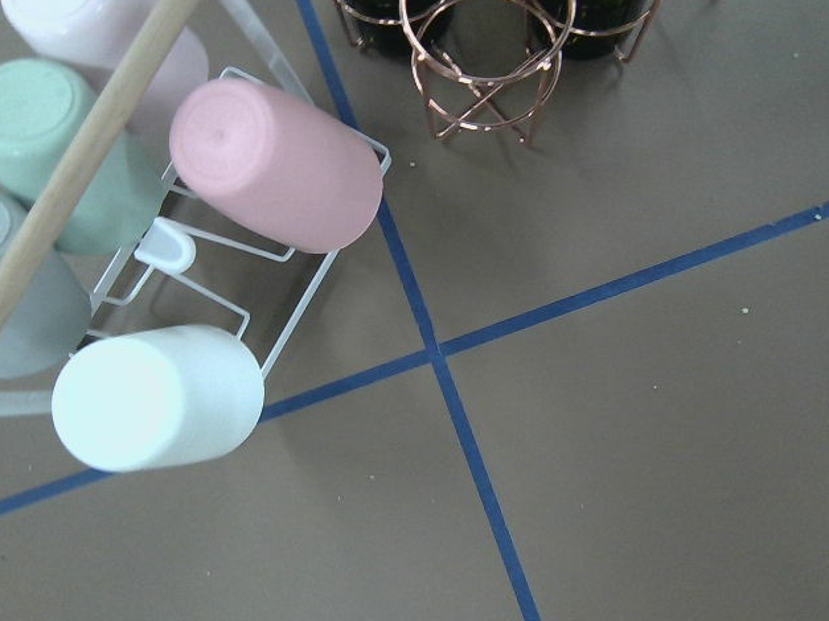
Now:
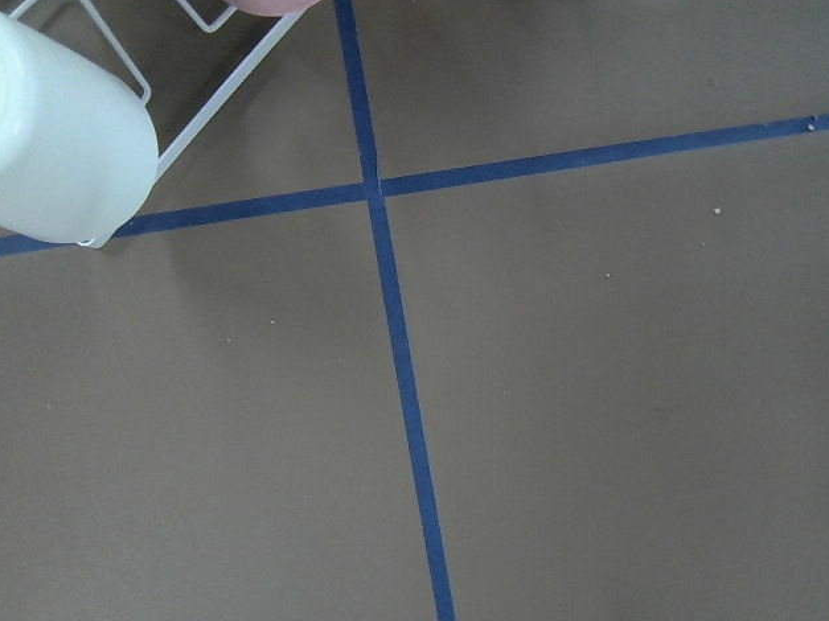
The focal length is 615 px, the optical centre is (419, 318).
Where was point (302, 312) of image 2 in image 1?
[394, 466]
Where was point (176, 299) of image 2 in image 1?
[293, 472]
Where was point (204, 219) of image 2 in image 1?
[304, 404]
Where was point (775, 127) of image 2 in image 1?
[783, 224]
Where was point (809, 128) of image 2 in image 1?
[816, 218]
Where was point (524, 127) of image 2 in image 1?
[551, 275]
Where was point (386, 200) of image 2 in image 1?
[447, 359]
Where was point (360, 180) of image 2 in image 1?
[422, 347]
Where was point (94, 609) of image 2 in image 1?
out of view
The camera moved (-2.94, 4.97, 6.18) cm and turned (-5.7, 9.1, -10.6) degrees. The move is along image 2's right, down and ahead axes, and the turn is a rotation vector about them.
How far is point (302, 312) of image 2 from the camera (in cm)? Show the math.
Same point in image 1: (394, 466)
Lens distortion: small
With the camera's turn undone = (394, 466) rotated by (5.7, -9.1, 10.6) degrees = (275, 389)
Parallax in y = 389 - 312 = 77 px
Pixels from centre = 389 - 318 = 71 px
Depth = (focal length × move down - pixels from centre × move ahead) / parallax = (615 × 4.97 - 71 × 6.18) / 77 = (3056.55 - 438.78) / 77 = 2617.77 / 77 = 34.0 cm
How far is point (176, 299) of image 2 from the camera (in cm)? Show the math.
Same point in image 1: (293, 472)
Lens distortion: small
With the camera's turn undone = (293, 472) rotated by (5.7, -9.1, 10.6) degrees = (169, 379)
Parallax in y = 379 - 299 = 80 px
Pixels from centre = 379 - 318 = 61 px
Depth = (focal length × move down - pixels from centre × move ahead) / parallax = (615 × 4.97 - 61 × 6.18) / 80 = (3056.55 - 376.98) / 80 = 2679.57 / 80 = 33.5 cm
